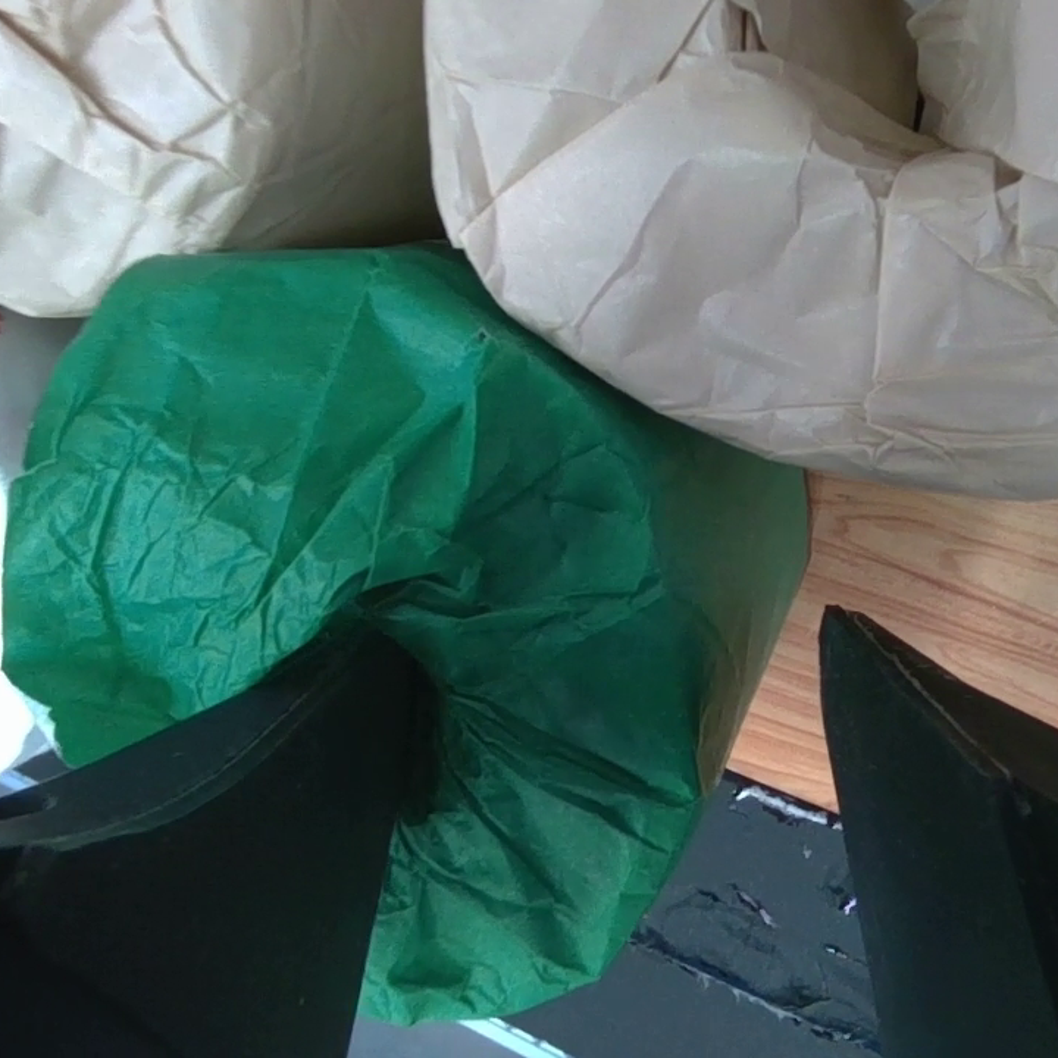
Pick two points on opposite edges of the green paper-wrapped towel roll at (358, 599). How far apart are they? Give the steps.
Actual size ≈ 9.9 cm
Opposite edges: (44, 399), (697, 815)
Apparent size = √((697 − 44)² + (815 − 399)²) = 774 px
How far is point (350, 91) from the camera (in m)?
0.117
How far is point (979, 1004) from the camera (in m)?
0.081
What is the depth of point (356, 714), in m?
0.115
